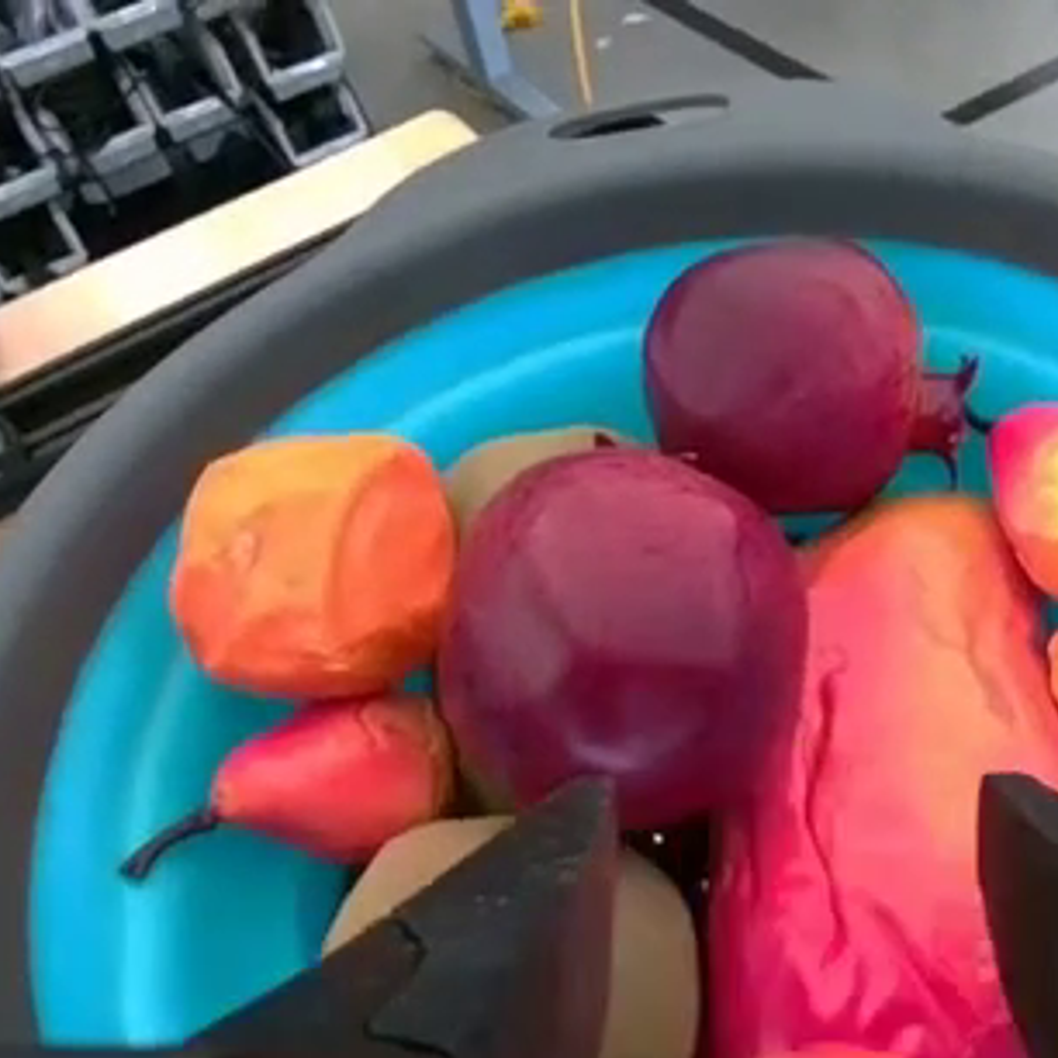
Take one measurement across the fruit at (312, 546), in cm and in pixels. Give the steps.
Actual size ≈ 3.7 cm
Endpoints: (312, 437), (312, 696)
Size in pixels = 696 − 437 = 259 px
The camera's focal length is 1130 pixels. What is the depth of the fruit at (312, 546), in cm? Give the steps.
Depth = focal length × actual size / size in pixels = 1130 × 3.7 / 259 = 16.1 cm
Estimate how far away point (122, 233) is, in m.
2.009
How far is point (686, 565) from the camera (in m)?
0.129
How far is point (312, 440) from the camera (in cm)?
15.9
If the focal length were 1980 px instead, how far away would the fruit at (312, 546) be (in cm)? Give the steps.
Depth = focal length × actual size / size in pixels = 1980 × 3.7 / 259 = 28.3 cm
